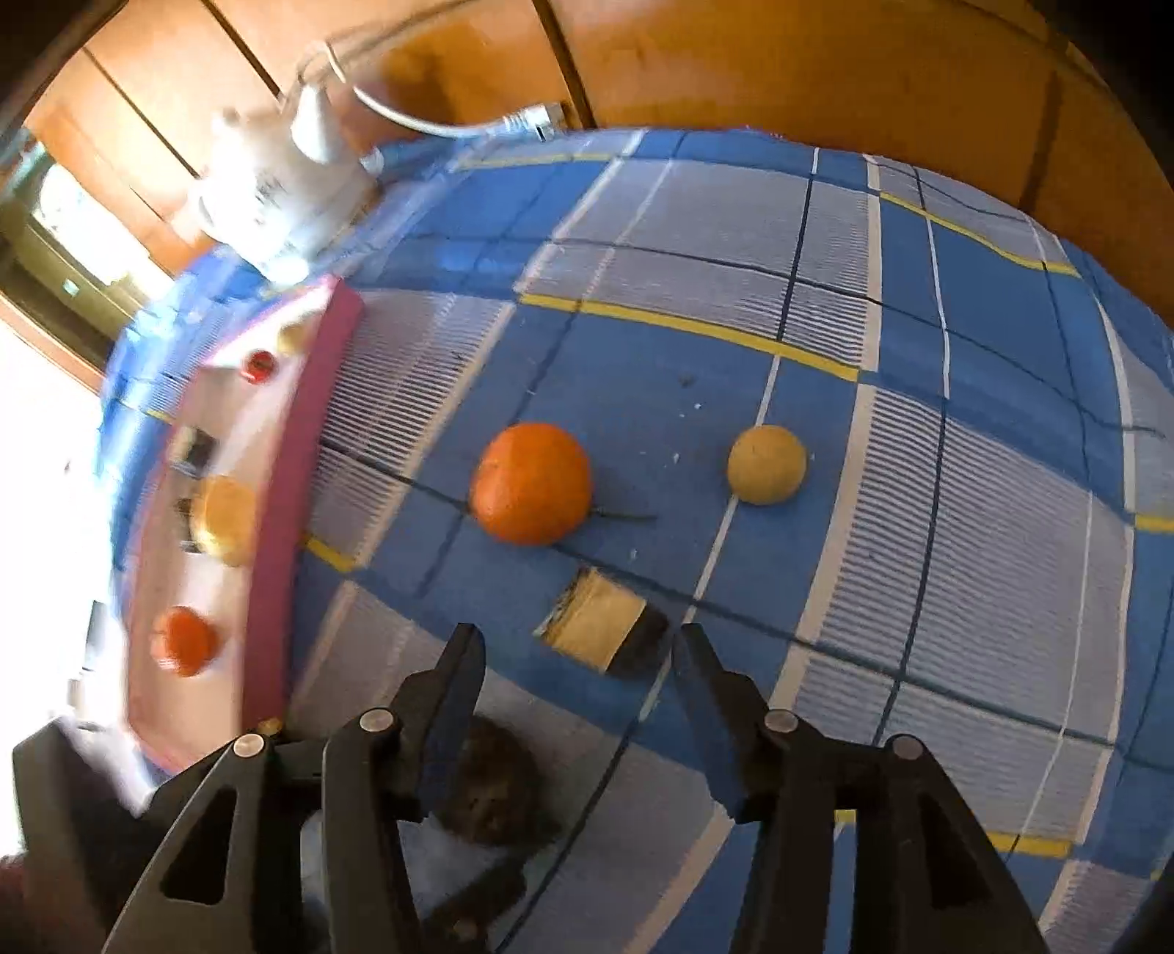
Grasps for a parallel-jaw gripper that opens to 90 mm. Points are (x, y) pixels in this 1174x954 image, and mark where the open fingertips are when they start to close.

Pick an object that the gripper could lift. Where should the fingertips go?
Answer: [[700, 452], [829, 494]]

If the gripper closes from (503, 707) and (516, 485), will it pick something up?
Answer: No

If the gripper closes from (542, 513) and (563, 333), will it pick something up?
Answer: No

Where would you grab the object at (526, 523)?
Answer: [[476, 558], [607, 437]]

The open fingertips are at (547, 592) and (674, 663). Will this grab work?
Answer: Yes

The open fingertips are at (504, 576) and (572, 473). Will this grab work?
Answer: No

